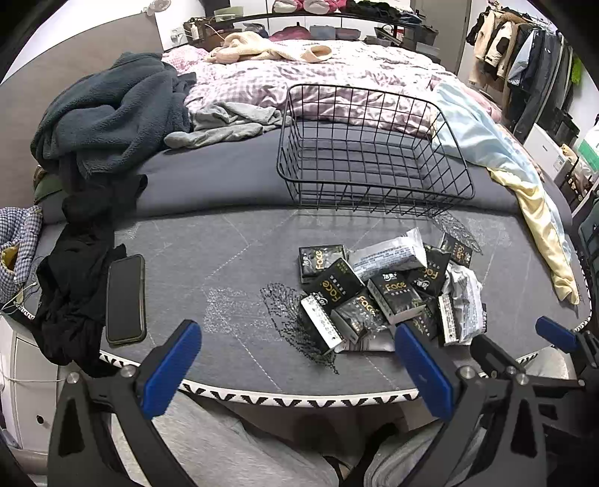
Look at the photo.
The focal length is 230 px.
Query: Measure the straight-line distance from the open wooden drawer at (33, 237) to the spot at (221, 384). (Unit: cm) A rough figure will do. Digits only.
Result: open wooden drawer not found
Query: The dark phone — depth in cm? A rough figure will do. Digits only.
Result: 31
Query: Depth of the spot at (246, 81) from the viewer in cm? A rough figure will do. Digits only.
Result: 50
